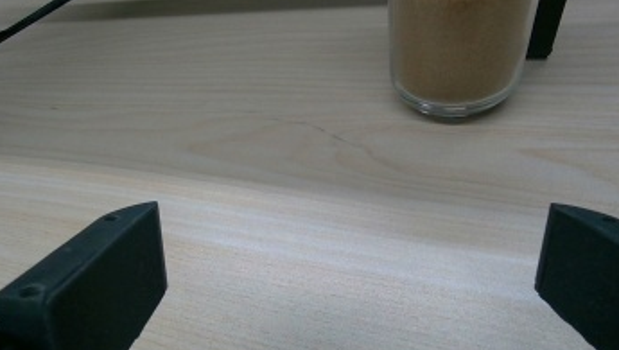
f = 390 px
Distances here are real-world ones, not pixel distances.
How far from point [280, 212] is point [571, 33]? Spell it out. Twenty-two centimetres.
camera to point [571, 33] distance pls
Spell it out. Twenty-five centimetres.
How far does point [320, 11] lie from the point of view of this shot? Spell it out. Thirty-four centimetres.
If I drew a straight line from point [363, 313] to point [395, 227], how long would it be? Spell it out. Four centimetres.
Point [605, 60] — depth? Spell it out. Twenty-two centimetres.
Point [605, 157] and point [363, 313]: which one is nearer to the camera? Point [363, 313].
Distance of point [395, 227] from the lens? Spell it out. Seventeen centimetres.
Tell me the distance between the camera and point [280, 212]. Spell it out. Nineteen centimetres.
